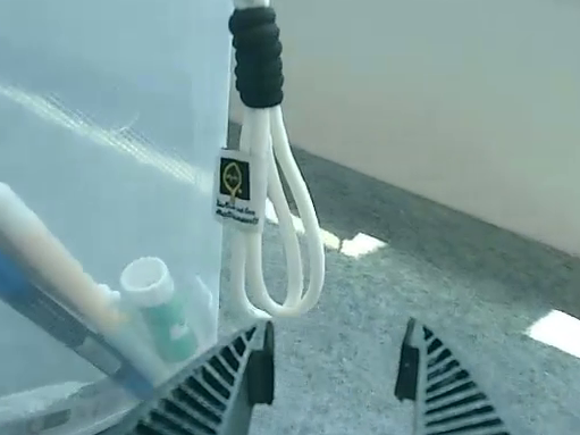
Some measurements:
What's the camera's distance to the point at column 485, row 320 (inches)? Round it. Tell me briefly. About 15 in from the camera.
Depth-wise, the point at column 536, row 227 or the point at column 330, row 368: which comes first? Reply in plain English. The point at column 330, row 368, by the look of it.
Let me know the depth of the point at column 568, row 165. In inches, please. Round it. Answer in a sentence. The point at column 568, row 165 sits about 17 in away.
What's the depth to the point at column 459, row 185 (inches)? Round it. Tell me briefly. 19 in or so.
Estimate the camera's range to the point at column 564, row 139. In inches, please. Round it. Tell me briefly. Looks like 17 in.
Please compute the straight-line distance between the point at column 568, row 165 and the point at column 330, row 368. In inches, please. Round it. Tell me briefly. Around 11 in.
